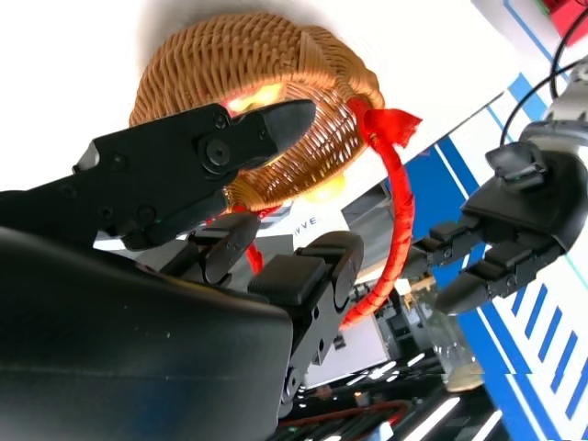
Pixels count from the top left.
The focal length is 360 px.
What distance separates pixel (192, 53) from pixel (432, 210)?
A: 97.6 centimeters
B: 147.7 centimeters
A
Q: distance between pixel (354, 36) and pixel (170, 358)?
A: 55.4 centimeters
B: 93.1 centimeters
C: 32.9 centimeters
C
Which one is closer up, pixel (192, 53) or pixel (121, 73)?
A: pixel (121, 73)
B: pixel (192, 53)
B
